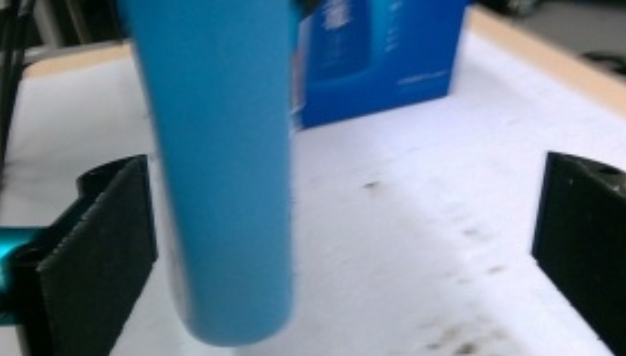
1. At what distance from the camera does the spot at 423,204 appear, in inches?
Approximately 13.7 in
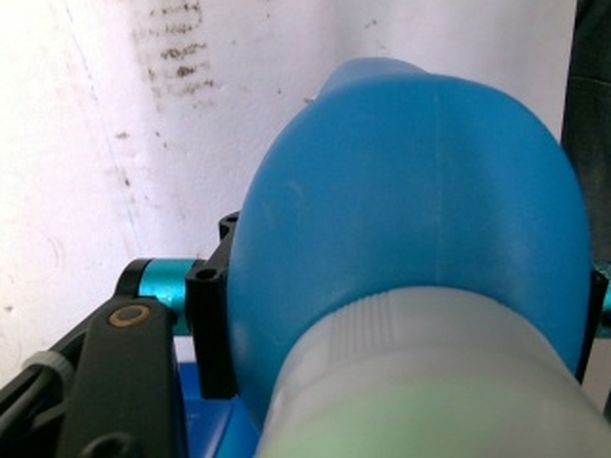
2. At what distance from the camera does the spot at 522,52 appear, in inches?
Approximately 9.7 in
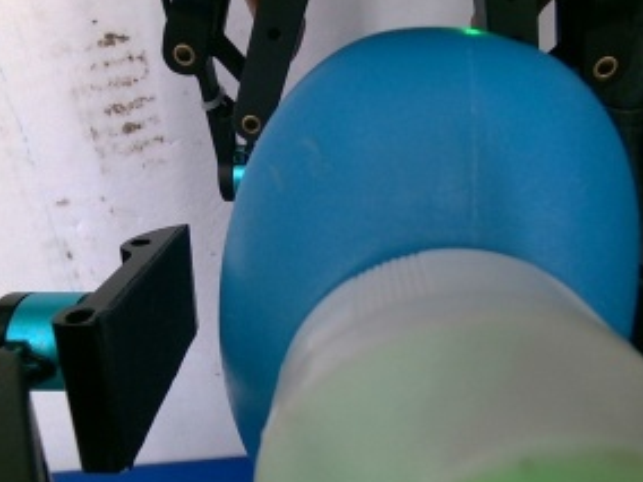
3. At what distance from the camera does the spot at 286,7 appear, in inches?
Approximately 4.4 in
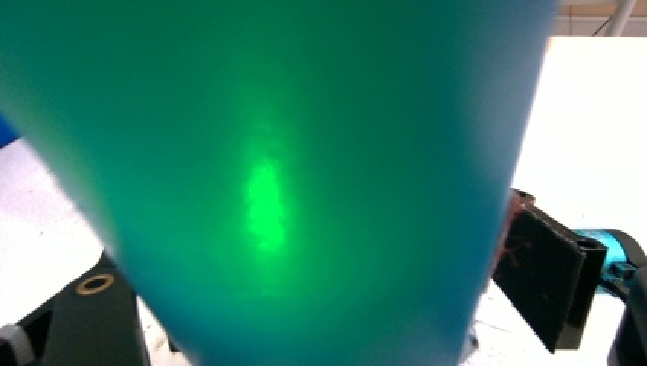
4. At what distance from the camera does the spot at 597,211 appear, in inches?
Approximately 6.5 in
